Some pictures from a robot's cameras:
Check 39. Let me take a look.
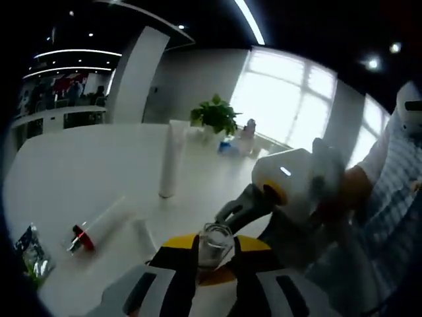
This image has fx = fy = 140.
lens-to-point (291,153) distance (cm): 10.6
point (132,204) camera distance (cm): 25.7
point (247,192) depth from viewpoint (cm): 16.9
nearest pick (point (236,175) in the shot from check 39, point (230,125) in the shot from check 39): point (236,175) in the shot from check 39
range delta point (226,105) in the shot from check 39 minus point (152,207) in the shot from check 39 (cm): 72.3
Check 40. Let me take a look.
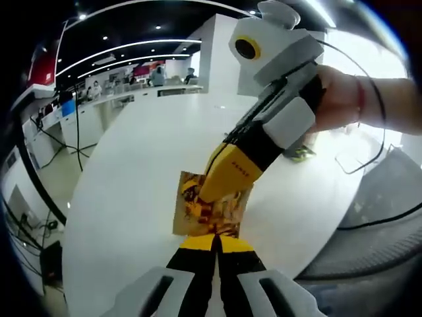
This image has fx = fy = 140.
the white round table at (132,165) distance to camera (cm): 20.3
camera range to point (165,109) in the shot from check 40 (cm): 52.0
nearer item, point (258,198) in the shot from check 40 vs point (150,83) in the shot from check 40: point (258,198) in the shot from check 40
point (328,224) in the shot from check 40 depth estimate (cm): 13.3
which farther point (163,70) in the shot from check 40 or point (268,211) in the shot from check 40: point (163,70) in the shot from check 40
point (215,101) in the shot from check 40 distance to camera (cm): 72.2
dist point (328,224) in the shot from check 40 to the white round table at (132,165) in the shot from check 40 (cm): 31.1
